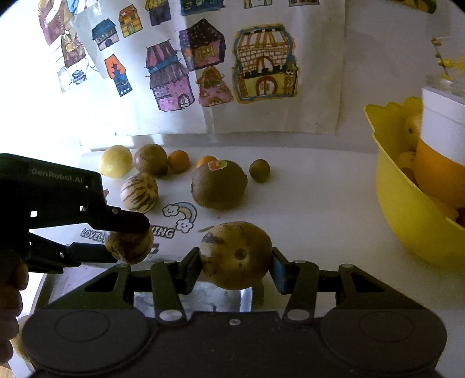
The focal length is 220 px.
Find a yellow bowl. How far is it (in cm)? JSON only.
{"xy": [407, 209], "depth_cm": 13.2}
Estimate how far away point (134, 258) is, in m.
0.17
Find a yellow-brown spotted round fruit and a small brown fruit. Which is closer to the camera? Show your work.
Yellow-brown spotted round fruit: at (236, 254), depth ≈ 11.7 cm
Small brown fruit: at (259, 170), depth ≈ 26.9 cm
Comparison: 11.7 < 26.9
Closer to the camera: yellow-brown spotted round fruit
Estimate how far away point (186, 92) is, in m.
0.28
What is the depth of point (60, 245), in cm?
14.8
